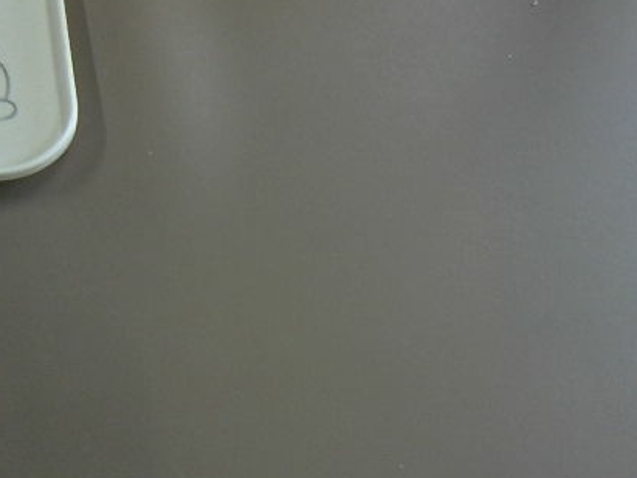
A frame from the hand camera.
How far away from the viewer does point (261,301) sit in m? ~0.343 meters
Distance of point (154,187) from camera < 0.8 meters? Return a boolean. true
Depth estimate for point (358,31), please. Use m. ~0.410 meters
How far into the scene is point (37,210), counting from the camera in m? ~0.349 meters
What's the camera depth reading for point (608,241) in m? ~0.376 meters
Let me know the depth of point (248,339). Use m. ~0.335 meters
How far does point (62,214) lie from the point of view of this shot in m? ~0.350 meters
